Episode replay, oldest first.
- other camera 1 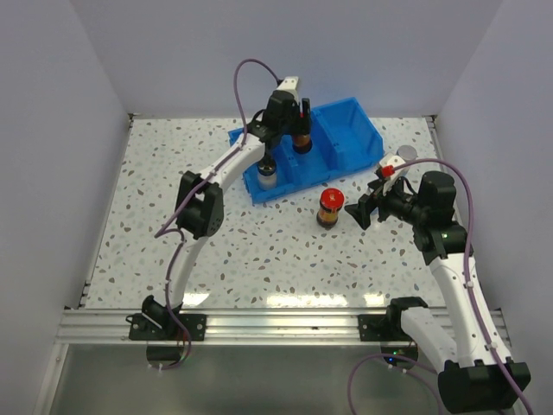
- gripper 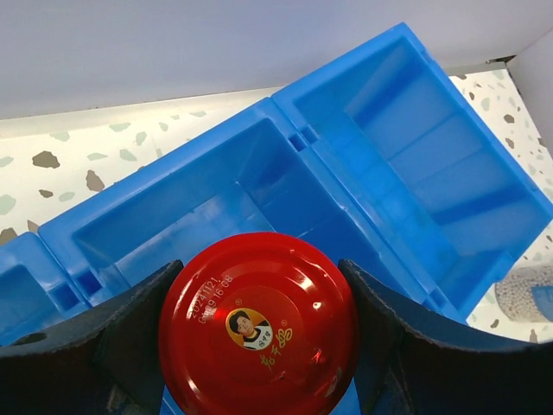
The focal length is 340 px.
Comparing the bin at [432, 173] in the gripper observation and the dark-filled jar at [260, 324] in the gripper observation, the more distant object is the bin.
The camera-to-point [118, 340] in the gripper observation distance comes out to 8 cm.
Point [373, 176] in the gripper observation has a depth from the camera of 36 cm.
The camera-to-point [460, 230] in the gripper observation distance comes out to 35 cm.
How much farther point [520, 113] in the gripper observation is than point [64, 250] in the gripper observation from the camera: 31 cm.
